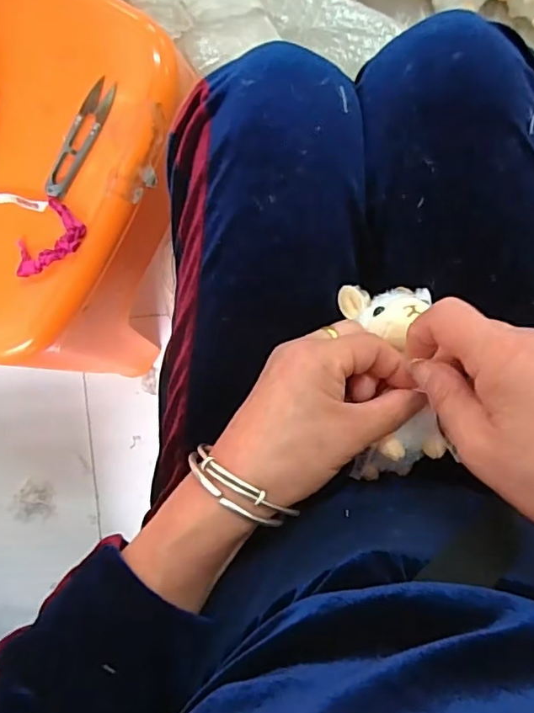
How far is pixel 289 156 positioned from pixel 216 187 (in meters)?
0.046

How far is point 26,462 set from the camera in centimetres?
80.2

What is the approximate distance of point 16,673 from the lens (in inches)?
10.84

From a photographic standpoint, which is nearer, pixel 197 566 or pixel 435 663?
pixel 435 663

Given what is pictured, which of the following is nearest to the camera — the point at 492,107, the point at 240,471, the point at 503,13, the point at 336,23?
the point at 240,471

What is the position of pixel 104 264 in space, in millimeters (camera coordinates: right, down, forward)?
(-141, -79, 463)

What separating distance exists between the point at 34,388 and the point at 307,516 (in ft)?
1.939

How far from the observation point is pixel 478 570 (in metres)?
0.285

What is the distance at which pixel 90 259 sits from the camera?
17.90 inches

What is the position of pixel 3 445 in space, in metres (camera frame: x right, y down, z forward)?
(-0.399, 0.136, 0.804)

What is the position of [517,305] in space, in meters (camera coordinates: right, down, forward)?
(0.145, -0.029, 0.315)

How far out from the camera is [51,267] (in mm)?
450

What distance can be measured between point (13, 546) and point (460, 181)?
809 millimetres

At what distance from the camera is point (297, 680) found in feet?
0.835

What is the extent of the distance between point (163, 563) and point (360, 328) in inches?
6.84

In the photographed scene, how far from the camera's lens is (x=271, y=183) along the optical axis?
0.311 metres

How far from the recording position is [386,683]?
0.215 m

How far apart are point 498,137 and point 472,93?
2.8 centimetres

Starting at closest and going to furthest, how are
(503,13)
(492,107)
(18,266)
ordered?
1. (492,107)
2. (18,266)
3. (503,13)

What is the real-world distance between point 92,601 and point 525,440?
0.235 metres

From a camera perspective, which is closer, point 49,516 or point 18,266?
point 18,266

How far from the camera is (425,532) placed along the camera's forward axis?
304 millimetres

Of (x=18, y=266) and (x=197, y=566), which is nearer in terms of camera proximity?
(x=197, y=566)
